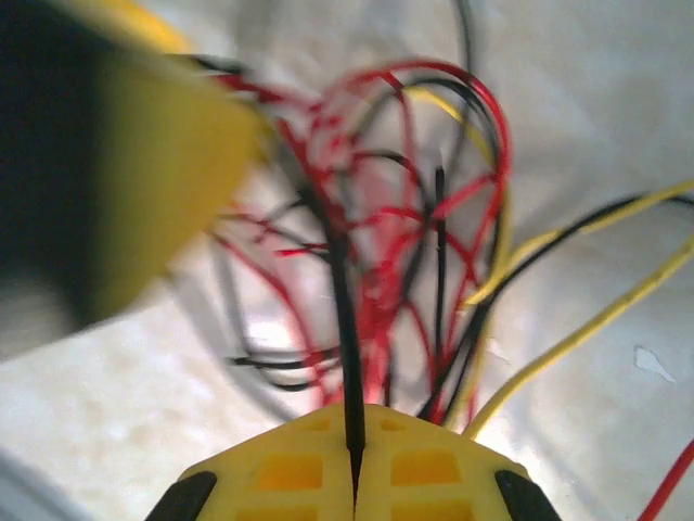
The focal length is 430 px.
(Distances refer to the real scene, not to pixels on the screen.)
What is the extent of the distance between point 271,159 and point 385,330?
89 millimetres

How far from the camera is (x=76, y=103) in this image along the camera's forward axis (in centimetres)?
4.1

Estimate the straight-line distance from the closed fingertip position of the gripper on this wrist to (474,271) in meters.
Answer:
0.093

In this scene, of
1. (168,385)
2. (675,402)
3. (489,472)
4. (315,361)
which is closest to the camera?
(489,472)

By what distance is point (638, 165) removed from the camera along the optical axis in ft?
0.480

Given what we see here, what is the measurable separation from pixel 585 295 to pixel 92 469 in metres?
0.271

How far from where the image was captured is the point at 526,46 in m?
0.153

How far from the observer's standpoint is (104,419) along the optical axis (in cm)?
23.5

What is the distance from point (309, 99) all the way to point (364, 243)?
0.065 metres

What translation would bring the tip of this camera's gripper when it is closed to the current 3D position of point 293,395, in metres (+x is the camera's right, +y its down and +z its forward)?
(-0.026, 0.025, 0.104)

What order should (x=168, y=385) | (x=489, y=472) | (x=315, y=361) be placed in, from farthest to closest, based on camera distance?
1. (x=168, y=385)
2. (x=315, y=361)
3. (x=489, y=472)

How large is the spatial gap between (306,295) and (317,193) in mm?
45

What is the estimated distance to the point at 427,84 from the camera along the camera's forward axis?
0.539 feet

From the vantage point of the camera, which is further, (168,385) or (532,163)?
(168,385)

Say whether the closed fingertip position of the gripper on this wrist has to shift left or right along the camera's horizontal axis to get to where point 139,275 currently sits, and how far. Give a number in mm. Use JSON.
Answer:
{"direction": "left", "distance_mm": 29}

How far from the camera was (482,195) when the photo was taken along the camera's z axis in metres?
0.163

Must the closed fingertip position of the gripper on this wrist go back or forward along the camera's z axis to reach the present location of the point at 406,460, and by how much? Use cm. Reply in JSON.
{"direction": "back", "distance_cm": 2.3}

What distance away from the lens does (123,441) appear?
233 millimetres

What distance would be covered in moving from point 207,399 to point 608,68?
0.220 meters

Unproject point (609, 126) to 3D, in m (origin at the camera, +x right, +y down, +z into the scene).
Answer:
(0.092, -0.048, 0.148)

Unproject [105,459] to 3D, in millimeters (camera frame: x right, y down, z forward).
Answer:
(-137, 110, 239)

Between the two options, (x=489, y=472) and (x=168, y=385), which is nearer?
(x=489, y=472)

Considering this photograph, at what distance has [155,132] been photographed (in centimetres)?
4.6

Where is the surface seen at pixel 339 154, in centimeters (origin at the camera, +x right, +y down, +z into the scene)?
(-0.3, -4.6, 17.8)

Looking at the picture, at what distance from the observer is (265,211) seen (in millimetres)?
191

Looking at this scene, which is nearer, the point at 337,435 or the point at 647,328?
the point at 337,435

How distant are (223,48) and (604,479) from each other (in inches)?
9.32
